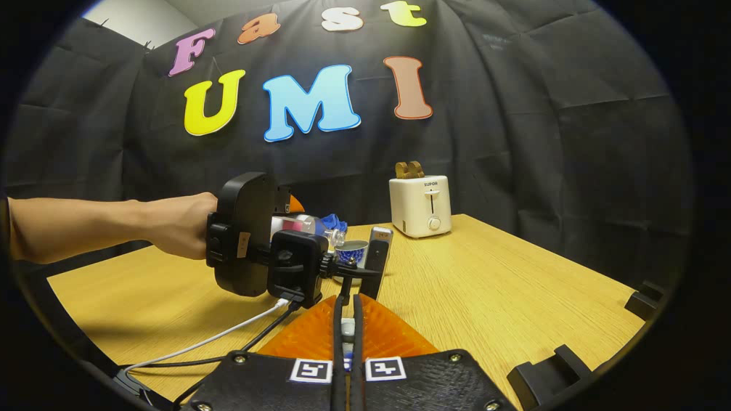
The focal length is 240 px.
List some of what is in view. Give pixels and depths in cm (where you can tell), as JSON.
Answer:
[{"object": "cream toaster", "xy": [421, 205], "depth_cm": 55.2}, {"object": "teapot lid", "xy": [349, 330]}, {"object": "wooden table", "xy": [496, 292], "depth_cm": 26.0}, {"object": "white cable", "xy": [242, 324]}]

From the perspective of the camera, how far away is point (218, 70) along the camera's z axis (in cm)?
70.1

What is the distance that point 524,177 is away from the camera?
25.33 inches

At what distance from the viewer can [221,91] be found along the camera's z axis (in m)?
0.701

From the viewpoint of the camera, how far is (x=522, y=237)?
2.157ft

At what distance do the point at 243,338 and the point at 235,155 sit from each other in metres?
0.743

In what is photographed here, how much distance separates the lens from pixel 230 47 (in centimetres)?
70.3

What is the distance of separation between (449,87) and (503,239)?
0.698 meters

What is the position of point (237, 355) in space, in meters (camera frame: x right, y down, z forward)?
(-0.047, 0.066, 0.060)

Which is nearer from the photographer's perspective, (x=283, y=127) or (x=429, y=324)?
(x=429, y=324)

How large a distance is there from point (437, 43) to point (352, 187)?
33.08 inches

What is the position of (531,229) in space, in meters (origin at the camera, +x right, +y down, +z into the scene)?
(0.557, 0.094, 0.625)

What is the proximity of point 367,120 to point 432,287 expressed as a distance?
26.14 inches

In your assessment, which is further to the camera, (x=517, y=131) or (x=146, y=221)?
(x=517, y=131)

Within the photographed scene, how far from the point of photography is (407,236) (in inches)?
23.91

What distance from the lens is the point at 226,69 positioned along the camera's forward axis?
2.317 ft

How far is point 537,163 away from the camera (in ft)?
1.920
